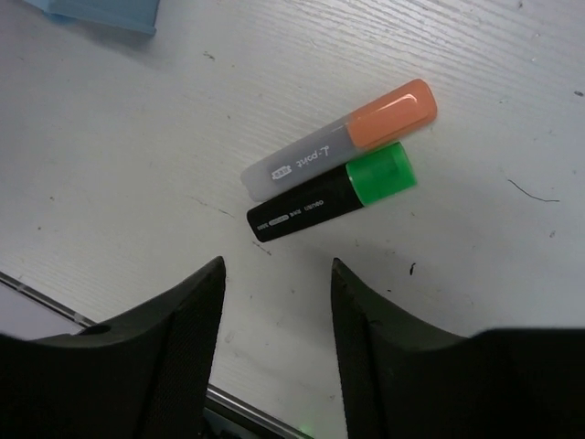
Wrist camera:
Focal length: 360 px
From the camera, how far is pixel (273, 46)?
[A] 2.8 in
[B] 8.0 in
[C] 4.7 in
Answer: [B]
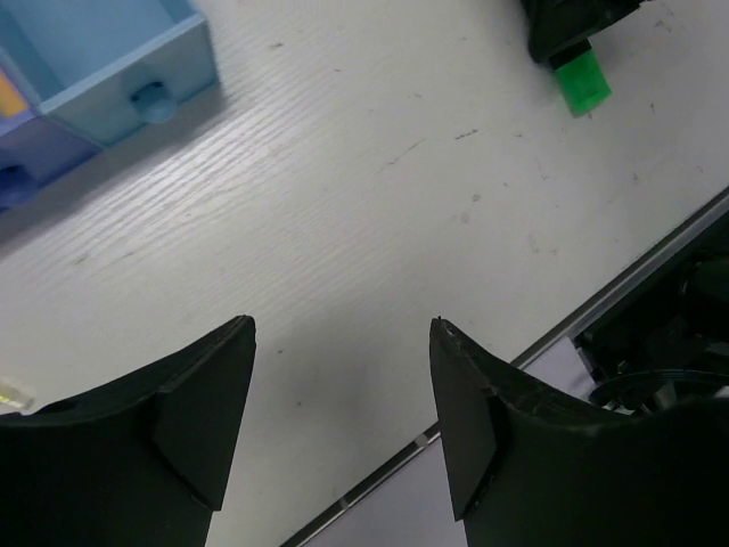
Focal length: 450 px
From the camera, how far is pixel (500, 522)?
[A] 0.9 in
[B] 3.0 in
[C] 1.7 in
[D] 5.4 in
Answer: [B]
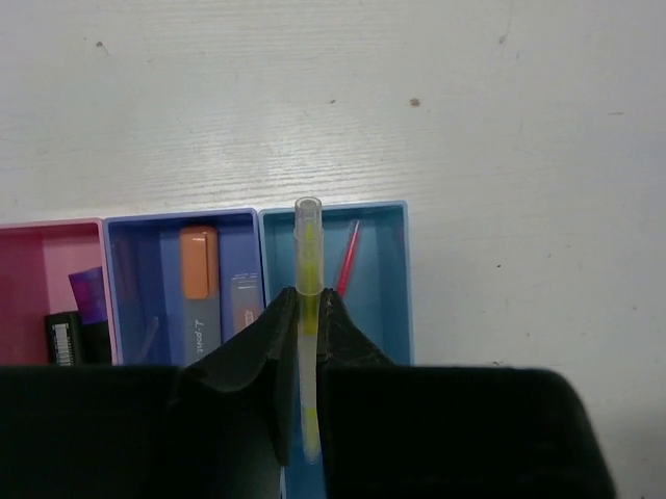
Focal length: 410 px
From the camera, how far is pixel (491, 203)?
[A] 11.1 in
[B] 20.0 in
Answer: [A]
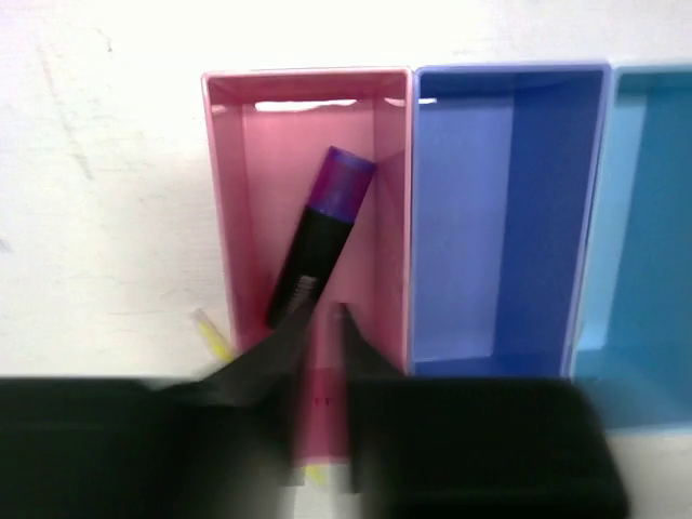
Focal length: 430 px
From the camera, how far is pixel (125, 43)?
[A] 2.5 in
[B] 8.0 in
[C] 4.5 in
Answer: [B]
